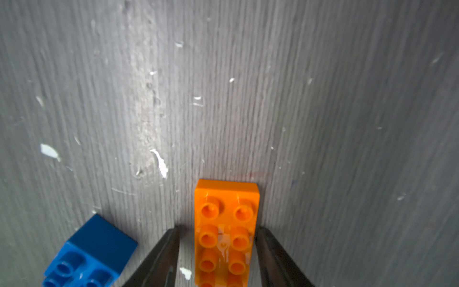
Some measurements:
1. Self-check: in my camera frame, up or down to aim at the orange brick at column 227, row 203?
up
